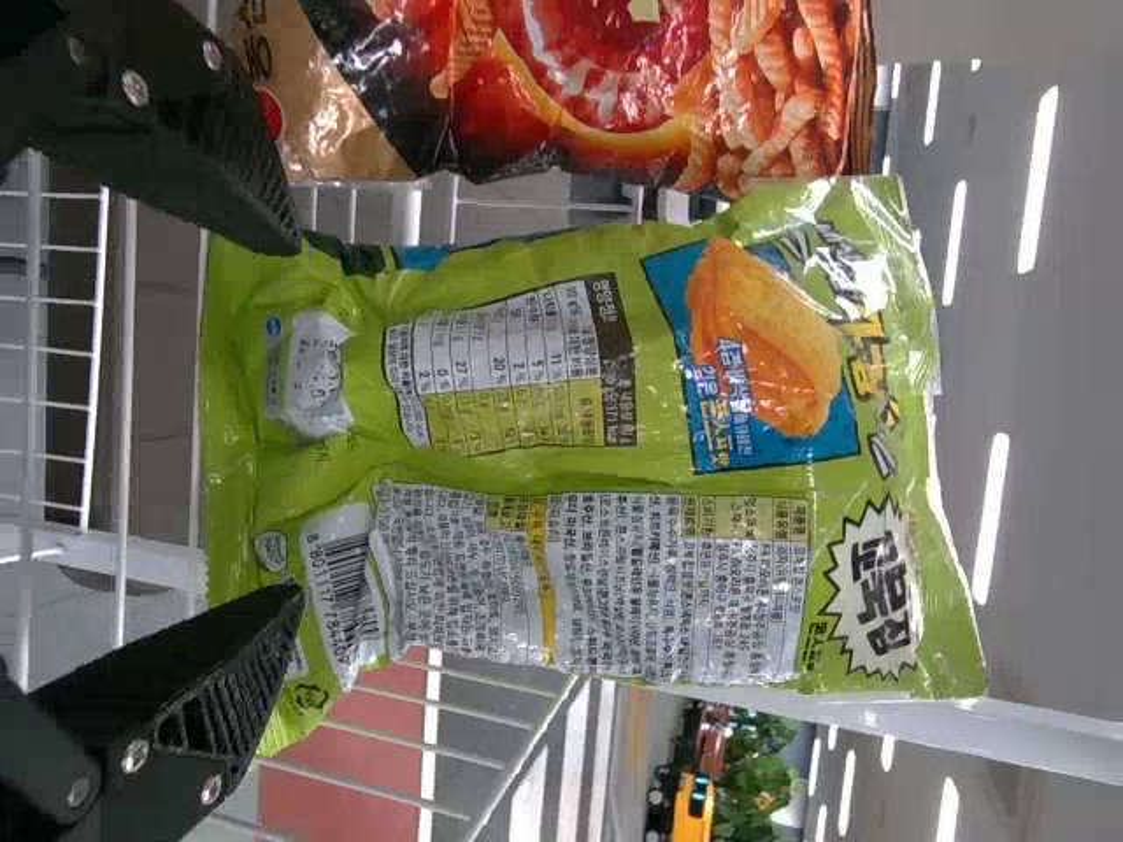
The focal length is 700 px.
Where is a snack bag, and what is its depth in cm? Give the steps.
Pixel: (625, 451)
Endpoints: (207, 491), (930, 435)
Size in the image = sqrt((930 - 207)**2 + (491 - 435)**2) = 725 px
Actual size ~ 22.1 cm
Distance = focal length * actual size / size in the image = 700 * 22.1 / 725 = 21.3 cm
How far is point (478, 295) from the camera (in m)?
0.203
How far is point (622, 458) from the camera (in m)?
0.199
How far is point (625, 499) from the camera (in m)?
0.198
